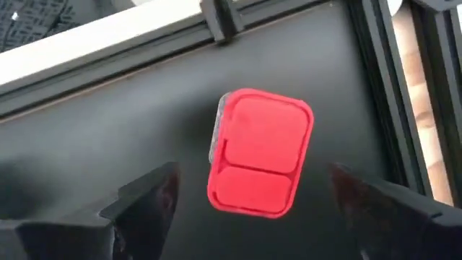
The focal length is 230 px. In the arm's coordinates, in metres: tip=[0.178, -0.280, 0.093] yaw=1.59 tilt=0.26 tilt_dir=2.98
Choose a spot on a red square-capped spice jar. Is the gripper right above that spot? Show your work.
Red square-capped spice jar: at (267, 121)
Where the gripper would land: (253, 164)
Error right in the picture ≈ 0.006 m
Error up in the picture ≈ 0.023 m
Picture right, in the arm's axes = (cos(yaw), sin(yaw)) = (cos(1.59), sin(1.59)) = (-0.019, 1.000)
Picture up, in the arm's axes = (-sin(yaw), cos(yaw)) = (-1.000, -0.019)
Move = error right × picture right + error up × picture up = 0.006 × (-0.019, 1.000) + 0.023 × (-1.000, -0.019) = (-0.023, 0.006) m
New position = tip + move = (0.178, -0.280) + (-0.023, 0.006) = (0.155, -0.274) m
Length of the move = √((-0.023)² + 0.006²) = 0.024 m
Lined up (within 0.02 m)? 0.024 ≥ 0.02, so no
